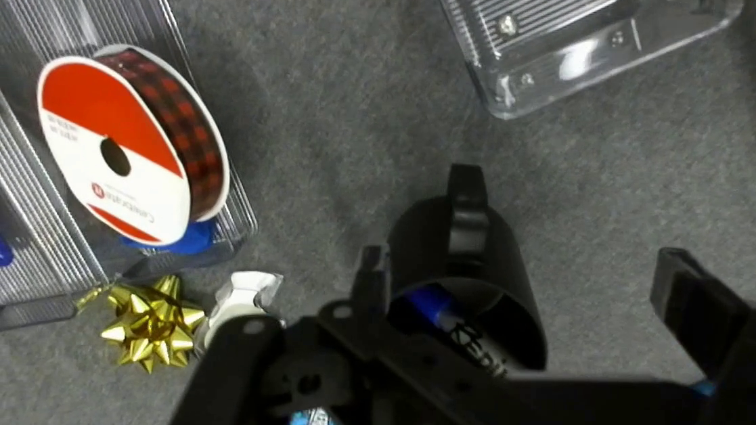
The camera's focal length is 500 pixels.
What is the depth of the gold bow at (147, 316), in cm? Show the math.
Actual span ≈ 6.7 cm
Edge pixels: (126, 285), (182, 367)
Span in pixels = √((182 - 126)² + (367 - 285)²) = 99 px
Depth = focal length · actual span / span in pixels = 500 · 6.7 / 99 = 33.8 cm
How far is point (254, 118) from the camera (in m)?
0.28
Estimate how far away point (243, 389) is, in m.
0.09
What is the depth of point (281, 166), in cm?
29.2
